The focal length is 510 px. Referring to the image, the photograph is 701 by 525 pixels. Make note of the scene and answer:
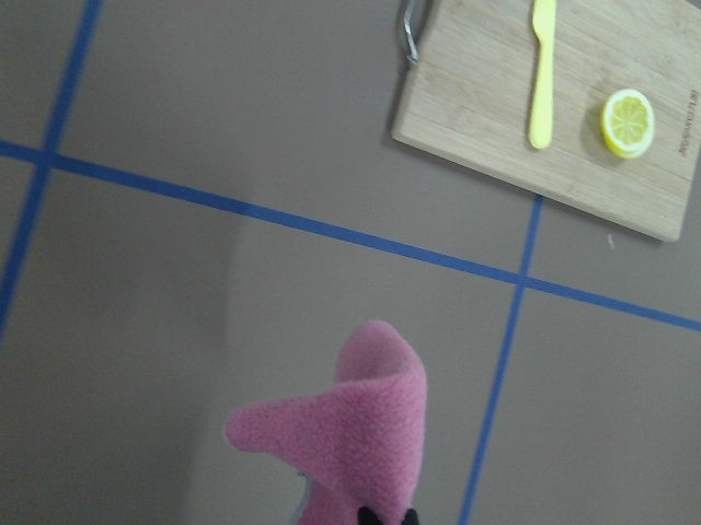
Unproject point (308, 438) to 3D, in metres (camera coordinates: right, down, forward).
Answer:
(-0.013, 0.054, 0.161)

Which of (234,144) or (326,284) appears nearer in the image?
(234,144)

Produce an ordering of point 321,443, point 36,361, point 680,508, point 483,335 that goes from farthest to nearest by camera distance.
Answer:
point 680,508 > point 483,335 > point 36,361 > point 321,443

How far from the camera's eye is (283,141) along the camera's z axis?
395 millimetres

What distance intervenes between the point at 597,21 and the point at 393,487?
488mm

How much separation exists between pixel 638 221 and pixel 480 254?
0.176 meters

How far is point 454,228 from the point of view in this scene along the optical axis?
1.467 feet

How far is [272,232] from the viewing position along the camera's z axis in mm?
394

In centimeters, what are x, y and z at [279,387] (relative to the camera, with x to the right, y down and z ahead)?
(-5.6, 9.6, 40.0)

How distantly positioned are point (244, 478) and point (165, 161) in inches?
9.70

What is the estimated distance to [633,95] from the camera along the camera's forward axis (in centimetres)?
46.7

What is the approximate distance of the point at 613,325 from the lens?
20.17 inches

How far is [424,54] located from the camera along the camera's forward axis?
0.416 meters

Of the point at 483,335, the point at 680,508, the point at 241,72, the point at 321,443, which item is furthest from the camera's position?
the point at 680,508

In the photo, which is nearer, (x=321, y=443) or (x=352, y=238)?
(x=321, y=443)

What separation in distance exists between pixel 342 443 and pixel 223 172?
0.900 feet

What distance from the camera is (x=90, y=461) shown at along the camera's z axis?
35.6 cm

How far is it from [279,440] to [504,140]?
0.359 metres

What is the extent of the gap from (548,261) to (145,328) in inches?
14.07

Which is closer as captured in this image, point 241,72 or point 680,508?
point 241,72

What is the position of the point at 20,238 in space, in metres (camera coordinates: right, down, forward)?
(-0.220, -0.018, 0.338)

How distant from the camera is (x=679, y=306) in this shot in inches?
21.36

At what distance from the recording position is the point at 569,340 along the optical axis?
0.494m
